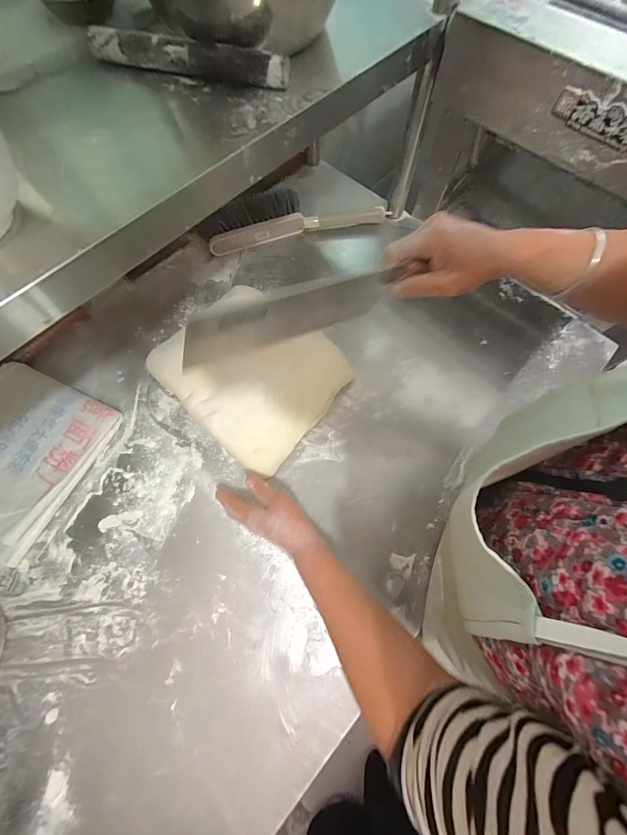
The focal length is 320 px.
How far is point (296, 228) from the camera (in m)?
0.628
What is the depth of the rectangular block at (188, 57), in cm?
37.4
